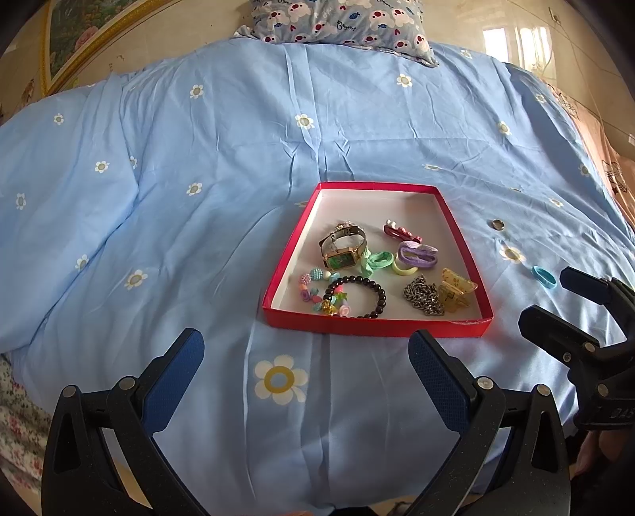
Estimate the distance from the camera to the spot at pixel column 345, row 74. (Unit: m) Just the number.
0.51
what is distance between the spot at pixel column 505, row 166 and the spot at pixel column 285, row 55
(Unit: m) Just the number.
0.66
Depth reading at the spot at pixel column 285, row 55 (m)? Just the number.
0.49
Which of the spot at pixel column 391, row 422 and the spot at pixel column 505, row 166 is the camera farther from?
spot at pixel column 505, row 166
